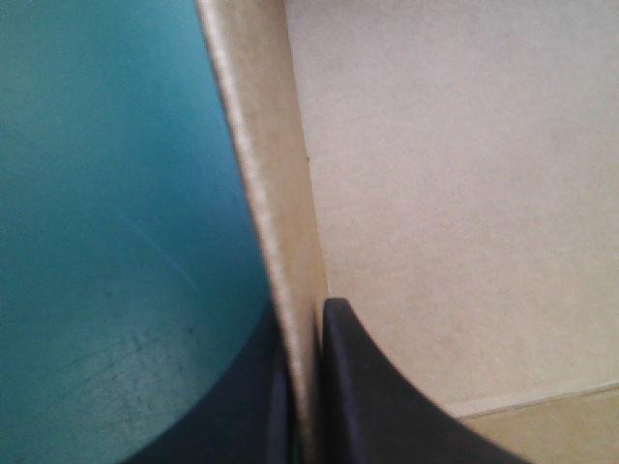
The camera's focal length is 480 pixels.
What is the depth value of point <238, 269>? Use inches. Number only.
9.4

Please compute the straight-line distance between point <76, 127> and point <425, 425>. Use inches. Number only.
9.1

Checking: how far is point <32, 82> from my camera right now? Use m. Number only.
0.244

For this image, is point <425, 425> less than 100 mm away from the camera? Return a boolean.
true

